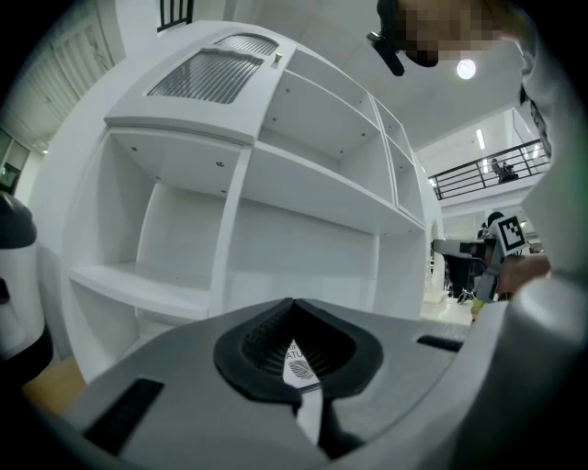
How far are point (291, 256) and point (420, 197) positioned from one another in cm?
61.1

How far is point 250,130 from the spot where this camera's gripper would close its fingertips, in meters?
0.23

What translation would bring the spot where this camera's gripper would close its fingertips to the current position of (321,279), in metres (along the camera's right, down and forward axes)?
(0.099, 0.127, 0.414)

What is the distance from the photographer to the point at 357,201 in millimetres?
332

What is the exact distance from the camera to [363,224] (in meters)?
0.53

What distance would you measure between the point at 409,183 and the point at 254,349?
0.78 meters

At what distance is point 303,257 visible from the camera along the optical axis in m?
0.50

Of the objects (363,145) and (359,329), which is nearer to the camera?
(359,329)

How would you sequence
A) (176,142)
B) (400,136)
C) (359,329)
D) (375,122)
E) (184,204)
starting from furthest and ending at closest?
(400,136)
(375,122)
(184,204)
(176,142)
(359,329)

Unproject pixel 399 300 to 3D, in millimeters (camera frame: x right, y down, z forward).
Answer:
(499, 318, 527)

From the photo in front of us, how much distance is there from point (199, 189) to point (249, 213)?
16.7 centimetres

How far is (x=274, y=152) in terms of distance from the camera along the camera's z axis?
0.654 ft

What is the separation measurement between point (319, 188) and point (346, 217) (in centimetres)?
21.7

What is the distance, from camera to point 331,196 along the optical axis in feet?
1.08

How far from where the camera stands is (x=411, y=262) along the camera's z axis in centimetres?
50.7

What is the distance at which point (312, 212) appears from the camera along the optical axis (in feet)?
1.53

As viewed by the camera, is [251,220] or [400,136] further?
[400,136]

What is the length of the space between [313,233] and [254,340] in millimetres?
477

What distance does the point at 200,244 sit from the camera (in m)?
0.36

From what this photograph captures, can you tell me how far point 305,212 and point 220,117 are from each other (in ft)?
1.21

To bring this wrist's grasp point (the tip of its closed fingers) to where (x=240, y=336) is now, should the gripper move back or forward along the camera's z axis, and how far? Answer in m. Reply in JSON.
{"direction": "back", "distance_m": 0.054}

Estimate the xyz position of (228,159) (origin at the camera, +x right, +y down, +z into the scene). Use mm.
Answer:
(-108, -122, 199)

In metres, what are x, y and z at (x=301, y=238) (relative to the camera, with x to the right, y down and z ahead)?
(0.029, 0.016, 0.505)

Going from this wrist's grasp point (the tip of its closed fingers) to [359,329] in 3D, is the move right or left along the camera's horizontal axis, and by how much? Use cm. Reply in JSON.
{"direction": "right", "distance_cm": 2.6}

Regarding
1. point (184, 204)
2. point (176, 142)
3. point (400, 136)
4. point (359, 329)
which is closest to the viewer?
point (359, 329)

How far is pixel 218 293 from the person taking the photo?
0.15 metres

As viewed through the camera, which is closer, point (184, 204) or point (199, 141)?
point (199, 141)
